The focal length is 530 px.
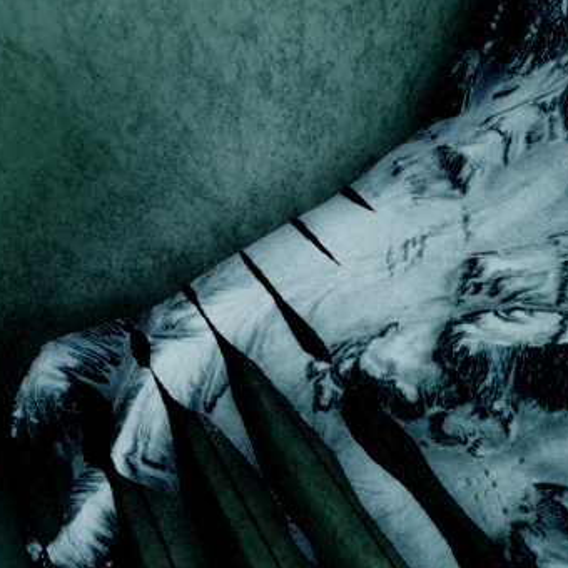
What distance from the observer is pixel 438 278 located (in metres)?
1.45

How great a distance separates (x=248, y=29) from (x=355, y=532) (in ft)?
4.10

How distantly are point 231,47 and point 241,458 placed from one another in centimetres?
106

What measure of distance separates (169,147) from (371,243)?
24.9 inches

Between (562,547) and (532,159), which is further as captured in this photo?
(532,159)

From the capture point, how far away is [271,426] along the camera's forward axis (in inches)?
54.4

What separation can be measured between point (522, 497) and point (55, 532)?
1.15 metres

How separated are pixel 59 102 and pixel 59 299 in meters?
0.56

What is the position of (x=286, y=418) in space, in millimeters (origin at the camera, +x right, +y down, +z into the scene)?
(12, 361, 1402)

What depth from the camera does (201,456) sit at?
139 centimetres

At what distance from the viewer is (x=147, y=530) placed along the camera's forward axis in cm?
132

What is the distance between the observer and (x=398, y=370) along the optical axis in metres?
1.31

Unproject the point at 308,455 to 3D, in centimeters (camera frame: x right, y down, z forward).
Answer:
(7, 43, 131)

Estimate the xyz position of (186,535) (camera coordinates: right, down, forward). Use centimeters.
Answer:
(-24, 64, 135)

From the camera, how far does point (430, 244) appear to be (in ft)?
5.02

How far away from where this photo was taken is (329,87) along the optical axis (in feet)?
5.36

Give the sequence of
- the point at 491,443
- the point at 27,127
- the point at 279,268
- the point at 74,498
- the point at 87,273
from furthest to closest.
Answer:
the point at 279,268 > the point at 87,273 > the point at 74,498 > the point at 27,127 > the point at 491,443

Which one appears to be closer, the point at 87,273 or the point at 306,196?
the point at 87,273

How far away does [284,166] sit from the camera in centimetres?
172

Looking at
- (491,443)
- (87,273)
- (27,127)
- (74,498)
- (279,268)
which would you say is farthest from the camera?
(279,268)

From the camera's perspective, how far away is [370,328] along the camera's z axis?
1468 millimetres

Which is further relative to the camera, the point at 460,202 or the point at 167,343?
the point at 167,343

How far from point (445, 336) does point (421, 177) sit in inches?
25.4
